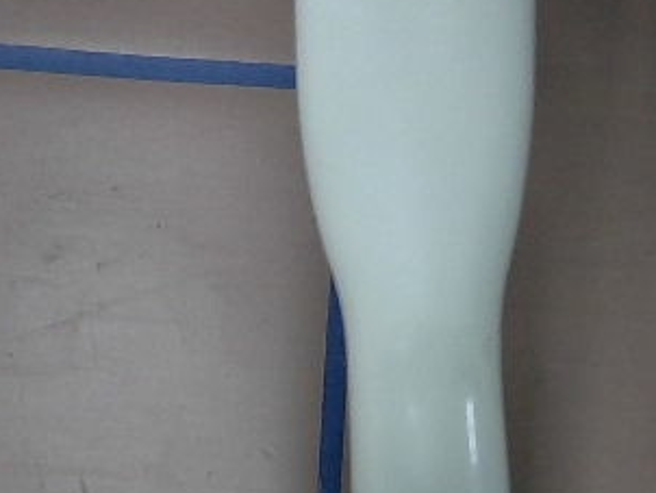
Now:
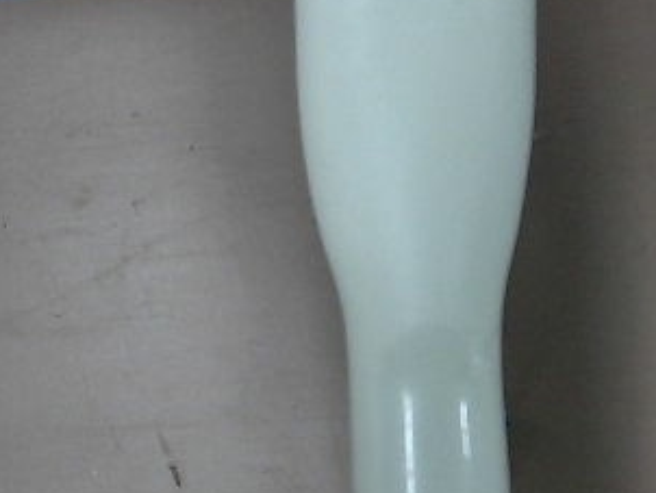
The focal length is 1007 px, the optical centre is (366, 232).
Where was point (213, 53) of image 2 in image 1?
[193, 147]
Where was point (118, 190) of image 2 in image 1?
[87, 251]
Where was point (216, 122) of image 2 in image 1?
[184, 207]
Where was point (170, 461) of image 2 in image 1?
out of view
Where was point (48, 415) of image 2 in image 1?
out of view
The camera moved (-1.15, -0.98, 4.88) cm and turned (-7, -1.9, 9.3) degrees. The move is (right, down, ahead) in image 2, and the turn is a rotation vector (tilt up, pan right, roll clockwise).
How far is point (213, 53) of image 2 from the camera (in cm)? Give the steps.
Same point in image 1: (193, 147)
Lens distortion: small
With the camera's turn undone = (193, 147) rotated by (7, 1.9, -9.3) degrees = (203, 49)
Disparity in x = 203 - 213 = -10 px
Pixels from centre = 203 - 366 = -163 px
Depth = (focal length · move right - pixels from centre · move ahead) / disparity = (1007 · (-1.15) - (-163) · 4.88) / (-10) = (-1158.05 - (-795.44)) / (-10) = -362.61 / (-10) = 36.3 cm
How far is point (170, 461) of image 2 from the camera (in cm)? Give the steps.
Same point in image 1: out of view, so can't triangulate
Depth ≈ 39.9 cm
